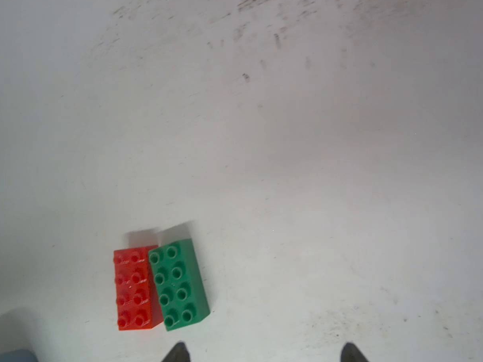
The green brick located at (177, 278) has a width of 37 millimetres.
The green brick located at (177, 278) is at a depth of 212 millimetres.
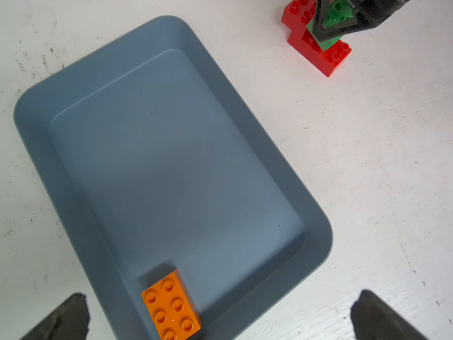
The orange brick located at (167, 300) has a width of 34 millimetres.
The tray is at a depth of 272 millimetres.
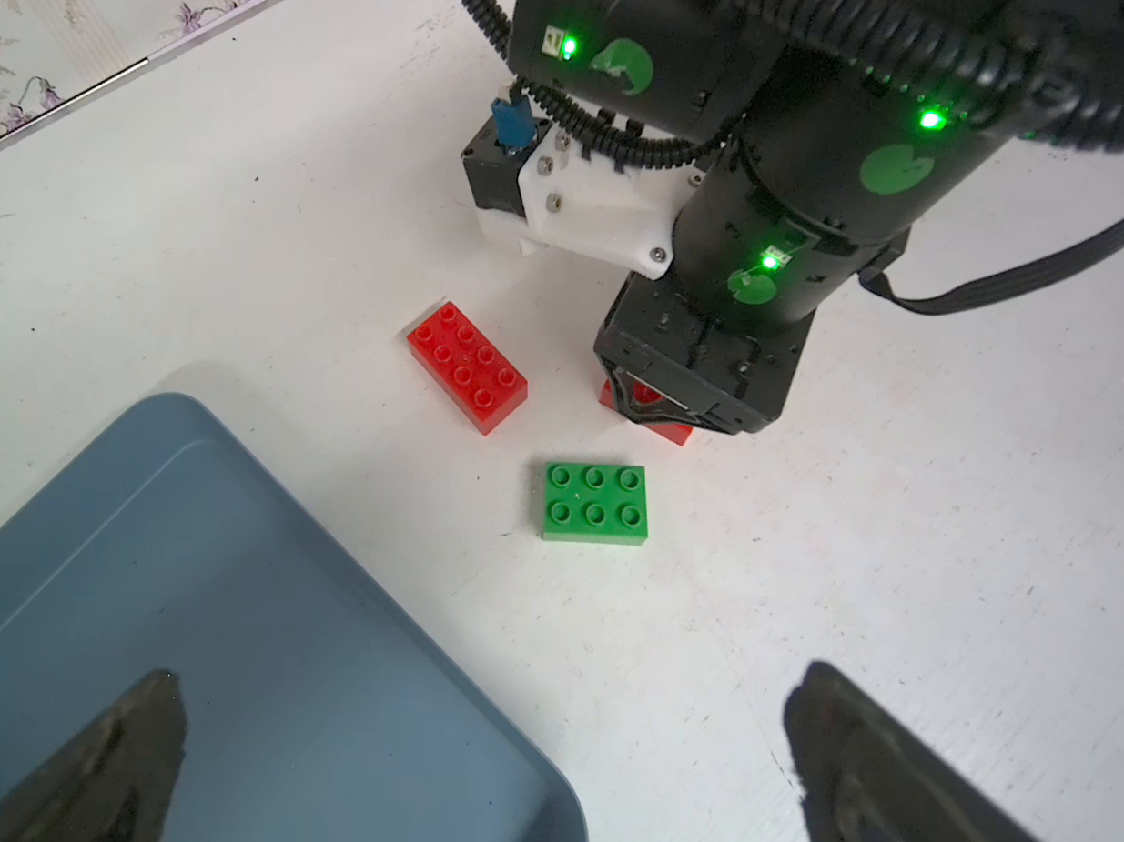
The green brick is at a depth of 290 millimetres.
